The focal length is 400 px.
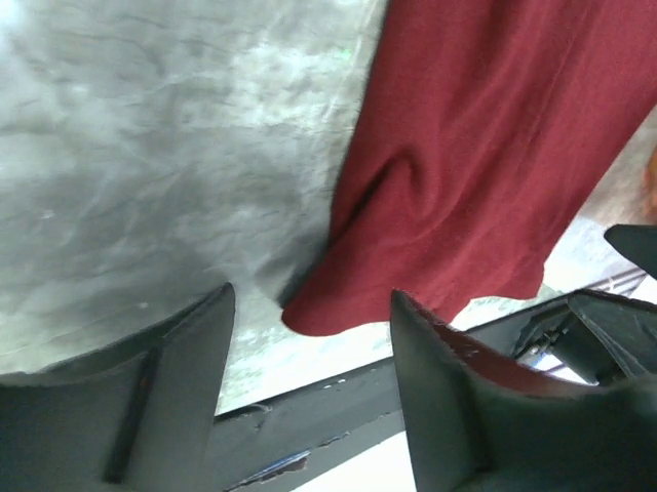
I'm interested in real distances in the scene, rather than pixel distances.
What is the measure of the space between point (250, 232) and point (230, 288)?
2.1cm

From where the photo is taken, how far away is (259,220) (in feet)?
0.46

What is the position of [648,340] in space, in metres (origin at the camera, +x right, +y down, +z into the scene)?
(0.161, 0.046, 0.200)

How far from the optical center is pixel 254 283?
0.515 feet

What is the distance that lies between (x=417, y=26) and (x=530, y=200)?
160 mm

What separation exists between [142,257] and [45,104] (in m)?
0.05

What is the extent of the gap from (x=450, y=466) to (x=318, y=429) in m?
0.21

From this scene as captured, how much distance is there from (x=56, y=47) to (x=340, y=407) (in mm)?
245

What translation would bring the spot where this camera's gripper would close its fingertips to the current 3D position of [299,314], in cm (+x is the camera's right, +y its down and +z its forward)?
(-0.6, 0.9, 1.7)

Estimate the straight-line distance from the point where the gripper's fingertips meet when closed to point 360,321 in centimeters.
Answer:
5.0

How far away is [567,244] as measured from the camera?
0.34m

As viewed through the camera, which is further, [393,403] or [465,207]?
[393,403]

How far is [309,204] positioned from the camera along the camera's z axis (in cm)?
14.9

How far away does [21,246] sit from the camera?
10.2 cm

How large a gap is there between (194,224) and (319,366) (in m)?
0.13

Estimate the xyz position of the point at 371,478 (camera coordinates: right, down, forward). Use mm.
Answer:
(45, 234, 406)

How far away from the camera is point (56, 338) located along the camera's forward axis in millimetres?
123

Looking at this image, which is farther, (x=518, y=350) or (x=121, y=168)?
(x=518, y=350)

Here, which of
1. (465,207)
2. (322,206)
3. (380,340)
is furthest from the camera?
(380,340)

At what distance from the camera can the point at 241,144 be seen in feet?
0.39

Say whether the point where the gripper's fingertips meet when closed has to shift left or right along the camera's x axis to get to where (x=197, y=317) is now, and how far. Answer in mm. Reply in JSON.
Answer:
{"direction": "left", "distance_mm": 29}

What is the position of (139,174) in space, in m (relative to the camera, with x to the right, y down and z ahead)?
(-0.051, -0.020, 0.108)

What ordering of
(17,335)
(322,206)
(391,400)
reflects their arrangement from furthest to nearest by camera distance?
(391,400), (322,206), (17,335)

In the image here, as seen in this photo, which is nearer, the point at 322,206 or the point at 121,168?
the point at 121,168

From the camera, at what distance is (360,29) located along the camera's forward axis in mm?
119

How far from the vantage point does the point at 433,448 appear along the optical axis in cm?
8.0

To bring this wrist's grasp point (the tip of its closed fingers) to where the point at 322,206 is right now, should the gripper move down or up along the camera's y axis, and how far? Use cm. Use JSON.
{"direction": "up", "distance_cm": 3.4}
